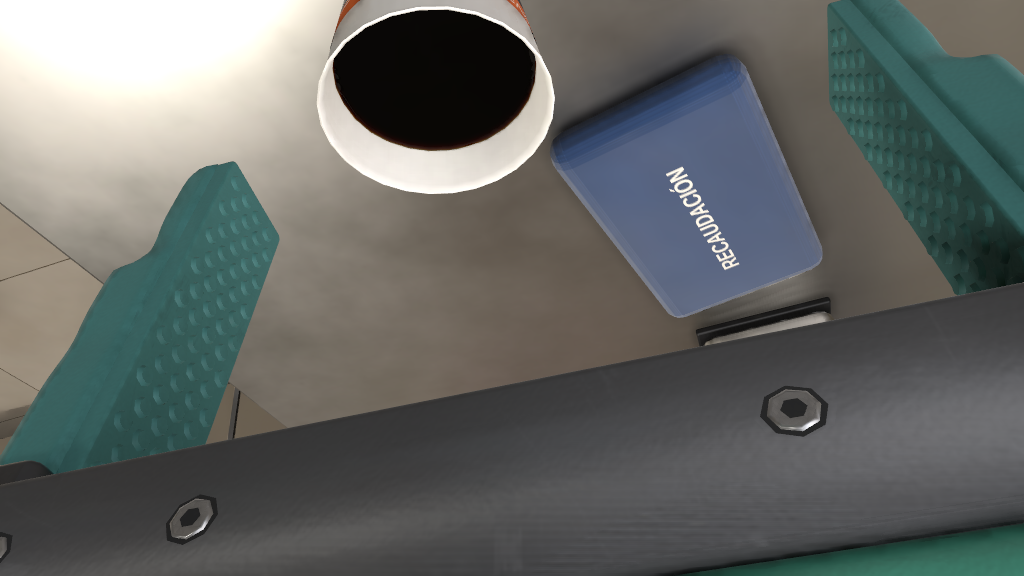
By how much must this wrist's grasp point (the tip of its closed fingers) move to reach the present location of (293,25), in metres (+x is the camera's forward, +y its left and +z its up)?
(0.216, 0.104, 0.092)

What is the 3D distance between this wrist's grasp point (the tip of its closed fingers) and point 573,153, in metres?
0.27

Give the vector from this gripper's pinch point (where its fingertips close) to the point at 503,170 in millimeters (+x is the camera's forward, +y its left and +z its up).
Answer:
(156, 6, 16)

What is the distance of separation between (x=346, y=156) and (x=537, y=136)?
0.233 feet

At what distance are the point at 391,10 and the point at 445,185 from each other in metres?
0.08

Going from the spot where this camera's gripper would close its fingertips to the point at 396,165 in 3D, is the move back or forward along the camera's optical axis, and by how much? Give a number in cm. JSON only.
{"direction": "forward", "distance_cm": 15.9}

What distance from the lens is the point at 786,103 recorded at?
430mm

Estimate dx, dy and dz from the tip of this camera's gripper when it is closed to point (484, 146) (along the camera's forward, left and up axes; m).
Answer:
(0.166, 0.014, 0.027)

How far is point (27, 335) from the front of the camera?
6.472 ft

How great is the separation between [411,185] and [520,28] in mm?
77

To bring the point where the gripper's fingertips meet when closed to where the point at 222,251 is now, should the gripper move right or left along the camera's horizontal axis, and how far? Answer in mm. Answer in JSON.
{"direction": "left", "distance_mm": 54}

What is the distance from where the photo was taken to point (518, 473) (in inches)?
2.43

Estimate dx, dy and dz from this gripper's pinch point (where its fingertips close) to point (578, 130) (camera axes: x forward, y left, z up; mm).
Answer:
(267, -33, 54)

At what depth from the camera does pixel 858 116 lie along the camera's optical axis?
130 mm

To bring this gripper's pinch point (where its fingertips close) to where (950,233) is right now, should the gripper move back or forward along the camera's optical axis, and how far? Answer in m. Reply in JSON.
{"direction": "back", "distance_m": 0.049}

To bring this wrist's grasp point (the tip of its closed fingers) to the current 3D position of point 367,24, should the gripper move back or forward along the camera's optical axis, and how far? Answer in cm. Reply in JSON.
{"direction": "forward", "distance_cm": 9.8}

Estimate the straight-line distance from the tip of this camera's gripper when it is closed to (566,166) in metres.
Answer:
0.27

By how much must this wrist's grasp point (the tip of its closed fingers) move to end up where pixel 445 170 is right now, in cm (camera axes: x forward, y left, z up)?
(16.4, 2.9, 1.7)

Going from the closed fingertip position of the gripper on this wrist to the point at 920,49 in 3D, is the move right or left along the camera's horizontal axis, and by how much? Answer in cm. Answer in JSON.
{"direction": "right", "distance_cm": 5.7}

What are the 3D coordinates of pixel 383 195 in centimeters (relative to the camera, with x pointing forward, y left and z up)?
(45.9, 7.5, 5.4)
